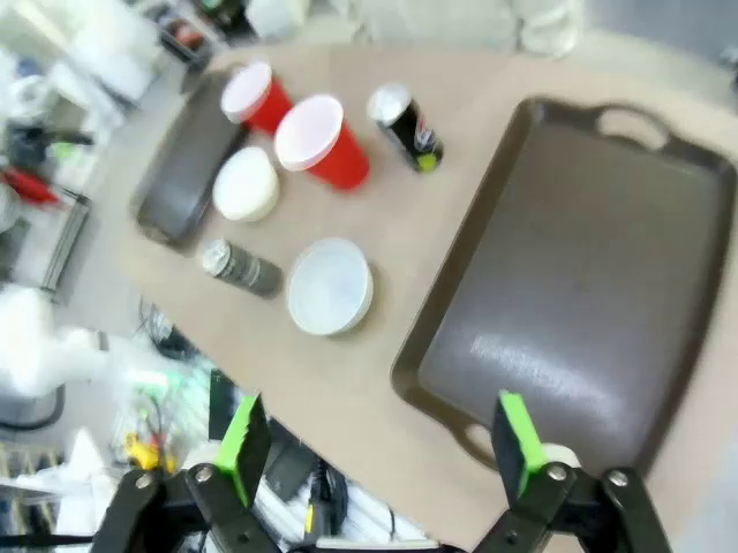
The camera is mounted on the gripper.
[INFO] more remote of pixel (428, 313) and pixel (138, 388): Pixel (138, 388).
[INFO] lens-to-pixel (549, 421) distance: 37.0 centimeters.
[INFO] distance from camera to pixel (590, 25): 129.5 centimeters.
[INFO] true distance pixel (331, 517) to pixel (428, 313): 37.4 centimeters.
[INFO] measured distance pixel (590, 25) to pixel (414, 205): 147.5 centimeters.
[INFO] Euclidean distance pixel (51, 345) to pixel (549, 421): 80.0 centimeters.
[INFO] pixel (414, 205) camera range: 51.8 centimeters.
